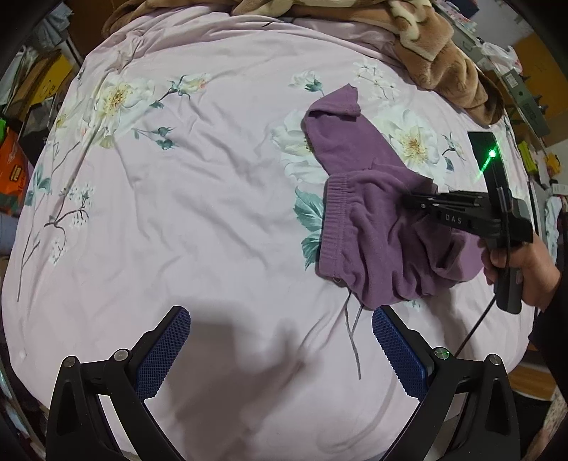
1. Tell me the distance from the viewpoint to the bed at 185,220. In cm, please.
Maybe 26.9 centimetres.
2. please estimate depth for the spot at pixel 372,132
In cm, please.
33.0 centimetres from the camera.
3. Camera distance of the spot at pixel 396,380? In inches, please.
I'd estimate 9.1 inches.
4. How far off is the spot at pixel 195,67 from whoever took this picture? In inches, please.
The spot at pixel 195,67 sits about 11.8 inches away.
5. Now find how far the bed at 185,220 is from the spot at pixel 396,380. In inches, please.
They're about 14.2 inches apart.
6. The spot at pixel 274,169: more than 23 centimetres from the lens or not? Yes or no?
yes
